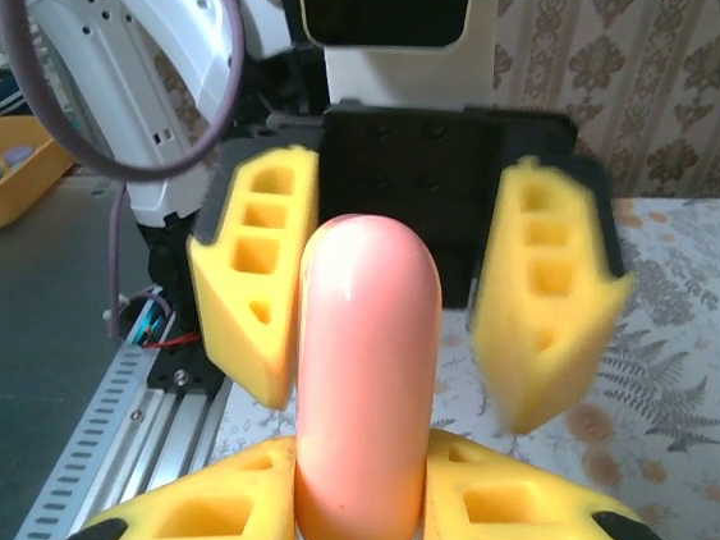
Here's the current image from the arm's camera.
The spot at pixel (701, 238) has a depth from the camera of 24.3 inches.
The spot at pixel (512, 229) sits 4.5 inches from the camera.
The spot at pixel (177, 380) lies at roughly 18.3 inches from the camera.
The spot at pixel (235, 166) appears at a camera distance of 5.0 inches.
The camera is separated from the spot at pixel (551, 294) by 4.4 inches.
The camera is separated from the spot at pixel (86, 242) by 25.5 inches.
